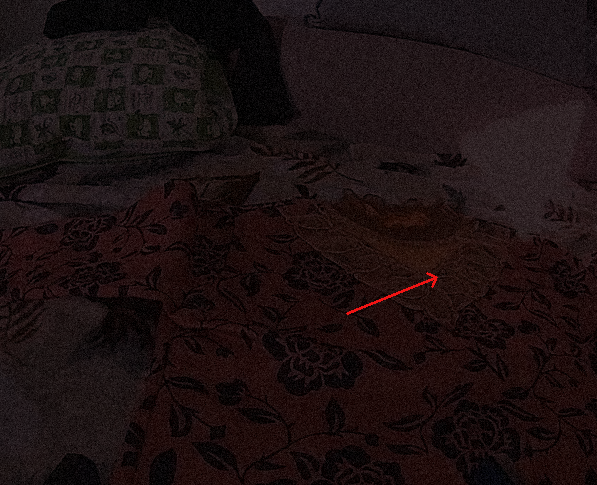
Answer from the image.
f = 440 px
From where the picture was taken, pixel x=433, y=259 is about 48.0 centimetres away.
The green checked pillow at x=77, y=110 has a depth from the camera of 53.0 centimetres.
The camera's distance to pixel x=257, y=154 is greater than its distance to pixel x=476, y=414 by 37.2 centimetres.
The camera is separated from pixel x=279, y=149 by 68.4 centimetres.
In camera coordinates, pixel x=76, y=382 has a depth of 30.3 centimetres.
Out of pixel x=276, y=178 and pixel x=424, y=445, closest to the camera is pixel x=424, y=445.
